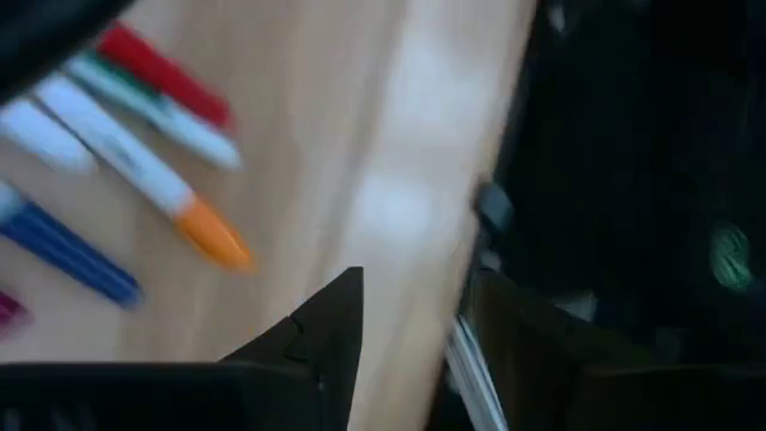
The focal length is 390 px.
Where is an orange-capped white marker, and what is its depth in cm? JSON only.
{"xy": [113, 143], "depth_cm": 12.0}
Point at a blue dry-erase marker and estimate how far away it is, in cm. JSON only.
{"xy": [30, 226], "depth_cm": 11.1}
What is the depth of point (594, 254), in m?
0.302
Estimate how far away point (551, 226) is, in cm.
31.5
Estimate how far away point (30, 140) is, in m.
0.109
